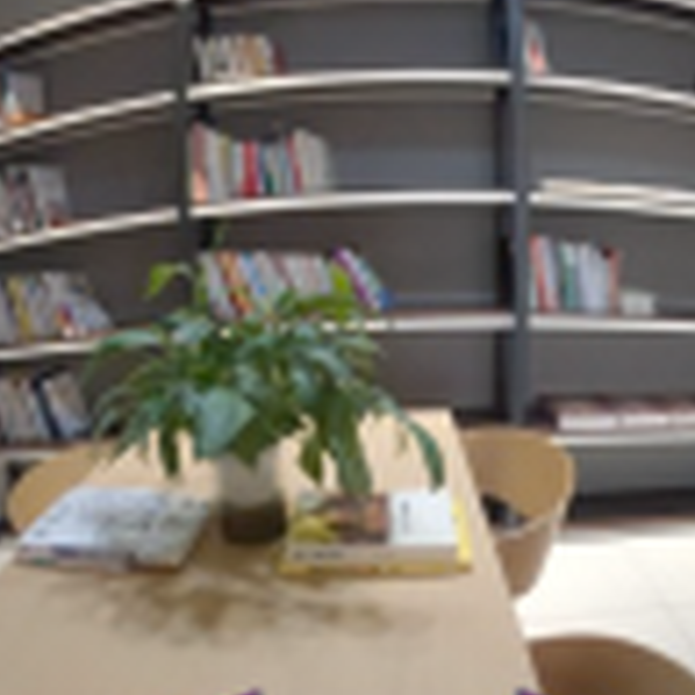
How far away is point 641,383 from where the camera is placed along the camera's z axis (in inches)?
92.32

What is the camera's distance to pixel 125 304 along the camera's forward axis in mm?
2381

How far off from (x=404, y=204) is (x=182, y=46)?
0.988m

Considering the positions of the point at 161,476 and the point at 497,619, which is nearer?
the point at 497,619

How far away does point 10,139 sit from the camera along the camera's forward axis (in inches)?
79.07

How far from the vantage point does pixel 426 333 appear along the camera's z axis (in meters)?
2.347

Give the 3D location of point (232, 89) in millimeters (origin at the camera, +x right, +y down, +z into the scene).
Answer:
(-379, -863, 1927)

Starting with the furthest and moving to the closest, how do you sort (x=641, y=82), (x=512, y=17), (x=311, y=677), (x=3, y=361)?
(x=3, y=361)
(x=641, y=82)
(x=512, y=17)
(x=311, y=677)

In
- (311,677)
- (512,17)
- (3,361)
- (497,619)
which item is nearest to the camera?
(311,677)

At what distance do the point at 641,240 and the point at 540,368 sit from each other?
2.140 feet

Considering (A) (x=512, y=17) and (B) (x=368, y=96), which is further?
(B) (x=368, y=96)

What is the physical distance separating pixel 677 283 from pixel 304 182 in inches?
57.90

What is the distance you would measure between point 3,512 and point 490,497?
7.474 ft

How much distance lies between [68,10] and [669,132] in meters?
2.432

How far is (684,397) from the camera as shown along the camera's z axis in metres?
2.292

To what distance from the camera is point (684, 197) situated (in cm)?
193.1

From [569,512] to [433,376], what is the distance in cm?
76.4

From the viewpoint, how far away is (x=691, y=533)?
2.095 meters

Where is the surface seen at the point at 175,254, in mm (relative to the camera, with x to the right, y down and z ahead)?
(-655, -372, 2334)

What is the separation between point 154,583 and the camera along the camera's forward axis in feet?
2.310

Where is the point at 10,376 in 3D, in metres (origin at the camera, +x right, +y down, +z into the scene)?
(-1.414, 0.066, 2.369)

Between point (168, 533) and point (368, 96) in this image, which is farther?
point (368, 96)

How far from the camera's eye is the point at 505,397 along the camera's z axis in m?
2.261
